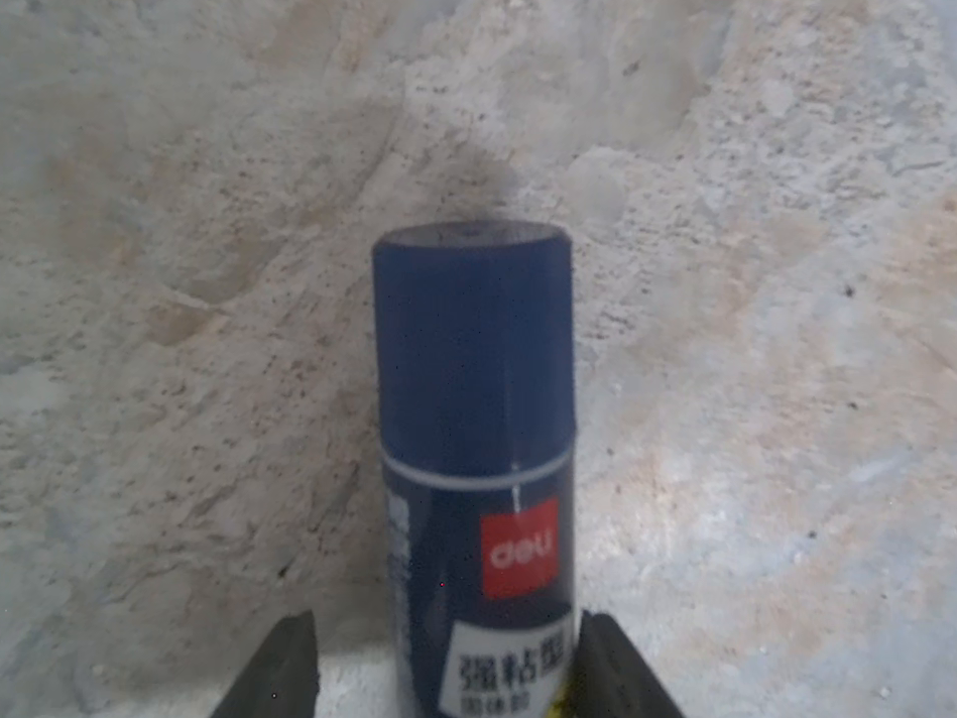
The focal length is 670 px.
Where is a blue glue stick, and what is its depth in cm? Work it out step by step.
Location: (472, 372)
Edges: (388, 526), (574, 522)
Apparent size = sqrt((574 - 388)**2 + (526 - 522)**2) = 186 px
Physical size ~ 2.3 cm
Distance = focal length * physical size / apparent size = 670 * 2.3 / 186 = 8.3 cm
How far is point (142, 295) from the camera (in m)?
0.093
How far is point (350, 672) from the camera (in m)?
0.106
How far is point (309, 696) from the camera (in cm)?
8.7
